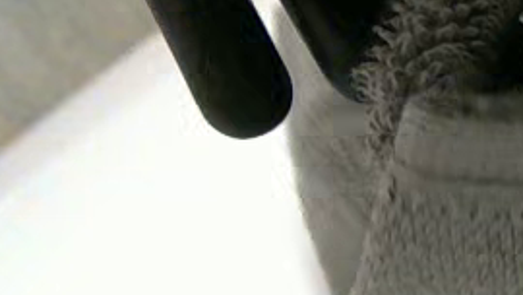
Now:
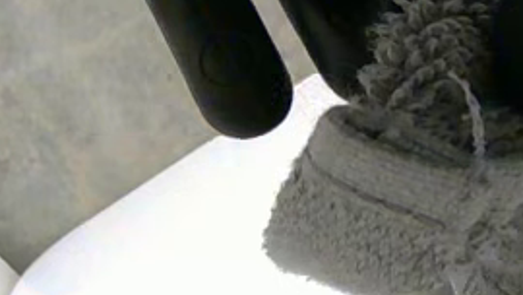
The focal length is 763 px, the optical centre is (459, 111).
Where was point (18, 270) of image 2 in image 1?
out of view
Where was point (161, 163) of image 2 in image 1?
[72, 86]
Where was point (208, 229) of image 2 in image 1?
[114, 135]
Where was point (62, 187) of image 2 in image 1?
out of view
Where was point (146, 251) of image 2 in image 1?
[54, 166]
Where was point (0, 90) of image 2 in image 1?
out of view
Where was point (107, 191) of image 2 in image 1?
[17, 119]
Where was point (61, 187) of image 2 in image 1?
out of view
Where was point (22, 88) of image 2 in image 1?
out of view
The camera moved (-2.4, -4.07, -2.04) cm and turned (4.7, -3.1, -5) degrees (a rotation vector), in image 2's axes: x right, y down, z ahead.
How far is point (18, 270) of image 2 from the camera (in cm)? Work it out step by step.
Match in image 1: out of view, so can't triangulate
Estimated depth ≈ 64.2 cm
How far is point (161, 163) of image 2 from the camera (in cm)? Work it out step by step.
Match in image 1: (72, 86)
Lens distortion: small
Corrected for the turn = (72, 86) rotated by (-4.7, 3.1, 5) degrees = (124, 117)
Disparity in y = 117 - 163 = -46 px
Pixels from centre = 117 - 111 = 6 px
Depth = (focal length · move down - pixels from centre · move ahead) / disparity = (763 · (-4.07) - 6 · (-2.04)) / (-46) = (-3105.41 - (-12.24)) / (-46) = -3093.17 / (-46) = 67.2 cm
